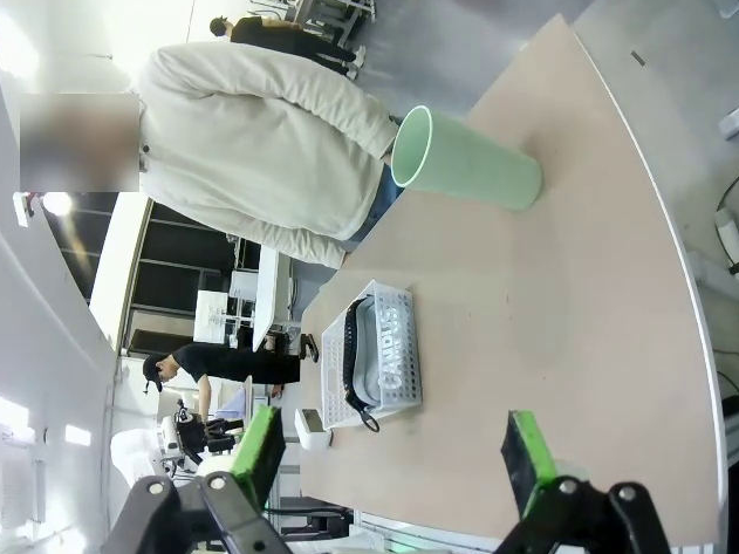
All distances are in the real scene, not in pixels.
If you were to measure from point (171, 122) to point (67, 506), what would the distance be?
15.668 ft

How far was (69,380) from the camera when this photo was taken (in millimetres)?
3733

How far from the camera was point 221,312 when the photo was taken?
4427 mm

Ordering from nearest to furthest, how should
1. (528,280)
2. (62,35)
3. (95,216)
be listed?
1. (528,280)
2. (62,35)
3. (95,216)

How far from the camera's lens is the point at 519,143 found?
46.9cm

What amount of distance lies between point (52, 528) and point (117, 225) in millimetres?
3514

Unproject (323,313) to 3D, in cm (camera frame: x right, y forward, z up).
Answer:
(-11.6, 107.7, -9.2)

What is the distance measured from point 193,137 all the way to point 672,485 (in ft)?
2.727

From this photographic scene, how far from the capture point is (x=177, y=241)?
4.819 metres

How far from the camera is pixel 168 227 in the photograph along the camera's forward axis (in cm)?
478.1

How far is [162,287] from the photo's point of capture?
478.3 centimetres

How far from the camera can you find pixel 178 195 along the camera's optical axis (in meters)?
0.809

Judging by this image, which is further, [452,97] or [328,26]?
[328,26]

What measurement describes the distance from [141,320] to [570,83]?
17.475ft

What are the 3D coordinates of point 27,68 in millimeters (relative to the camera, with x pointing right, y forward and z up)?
(-3311, 2803, 2081)

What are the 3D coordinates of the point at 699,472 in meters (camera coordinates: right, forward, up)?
(0.241, 0.218, -0.139)

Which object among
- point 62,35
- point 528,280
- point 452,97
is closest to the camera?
point 528,280

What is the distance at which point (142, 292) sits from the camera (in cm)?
471.0

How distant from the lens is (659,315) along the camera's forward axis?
0.281 meters

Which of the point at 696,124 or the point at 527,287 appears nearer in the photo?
the point at 527,287

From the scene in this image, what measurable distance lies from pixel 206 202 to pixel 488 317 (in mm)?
610

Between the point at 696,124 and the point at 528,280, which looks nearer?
the point at 528,280

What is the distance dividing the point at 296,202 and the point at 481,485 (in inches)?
23.60
